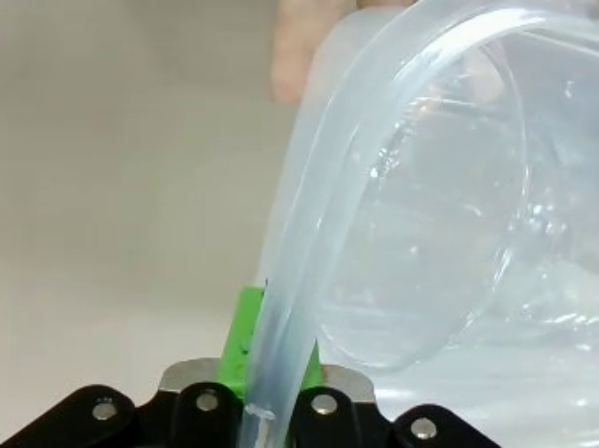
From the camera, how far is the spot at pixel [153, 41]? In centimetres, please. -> 30.9 cm
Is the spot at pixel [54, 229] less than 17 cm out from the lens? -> nope
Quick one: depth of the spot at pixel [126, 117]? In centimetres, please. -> 31.6 cm
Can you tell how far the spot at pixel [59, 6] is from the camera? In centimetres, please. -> 28.2 cm
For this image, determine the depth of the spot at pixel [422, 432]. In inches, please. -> 4.2 in
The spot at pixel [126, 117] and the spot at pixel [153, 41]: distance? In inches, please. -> 1.6 in
